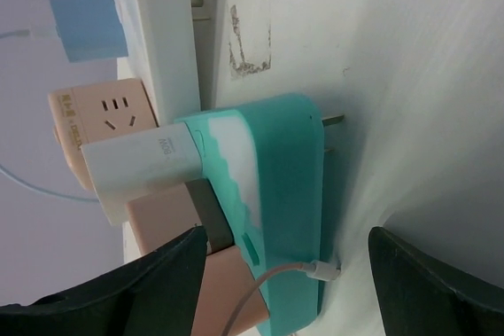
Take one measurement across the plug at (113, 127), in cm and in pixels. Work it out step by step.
Physical size ≈ 5.8 cm
Edge pixels: (61, 145), (153, 114)
Apparent size = √((153 − 61)² + (145 − 114)²) = 97 px
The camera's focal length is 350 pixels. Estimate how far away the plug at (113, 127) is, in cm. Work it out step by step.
Depth = focal length × physical size / apparent size = 350 × 5.8 / 97 = 20.9 cm
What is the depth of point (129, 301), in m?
0.08
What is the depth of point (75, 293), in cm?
7.7
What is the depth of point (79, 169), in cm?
21.4
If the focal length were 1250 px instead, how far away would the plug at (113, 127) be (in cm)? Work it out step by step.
Depth = focal length × physical size / apparent size = 1250 × 5.8 / 97 = 74.7 cm
